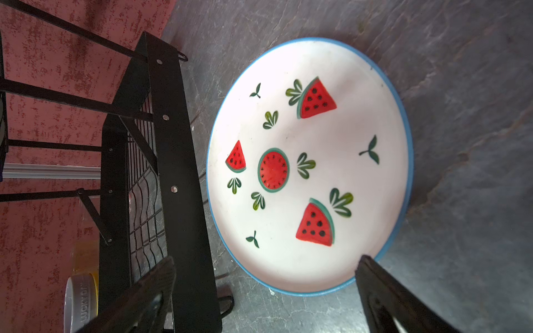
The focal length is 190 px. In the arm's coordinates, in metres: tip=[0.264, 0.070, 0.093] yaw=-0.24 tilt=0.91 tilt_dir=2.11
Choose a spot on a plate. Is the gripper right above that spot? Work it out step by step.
Plate: pixel (309, 172)
Where the gripper would land: (322, 239)
Offset right in the picture ≈ -0.009 m
Offset up in the picture ≈ 0.050 m
Picture right, in the arm's axes = (cos(yaw), sin(yaw)) = (cos(-0.24), sin(-0.24)) = (0.971, -0.238)
Picture up, in the arm's axes = (-sin(yaw), cos(yaw)) = (0.238, 0.971)
Move = offset right × picture right + offset up × picture up = -0.009 × (0.971, -0.238) + 0.050 × (0.238, 0.971) = (0.003, 0.051) m
New position = tip + move = (0.264, 0.070) + (0.003, 0.051) = (0.267, 0.121) m
Distance to move = √(0.003² + 0.051²) = 0.051 m
Lined up (within 0.02 m)? 0.051 ≥ 0.02, so no
